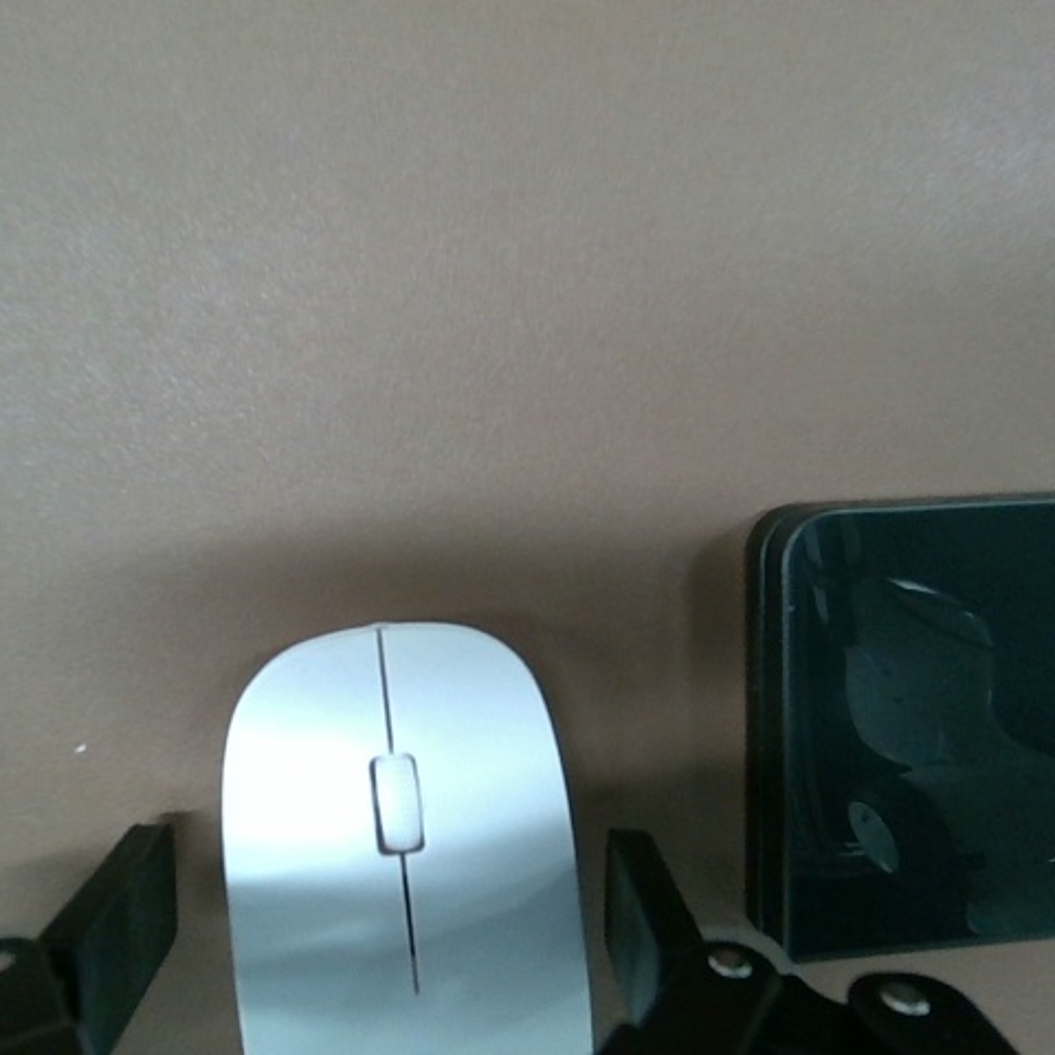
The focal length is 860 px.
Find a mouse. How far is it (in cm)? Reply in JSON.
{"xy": [401, 869], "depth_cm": 13.7}
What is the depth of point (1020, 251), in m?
0.16
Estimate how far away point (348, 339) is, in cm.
15.1
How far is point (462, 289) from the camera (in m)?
0.15
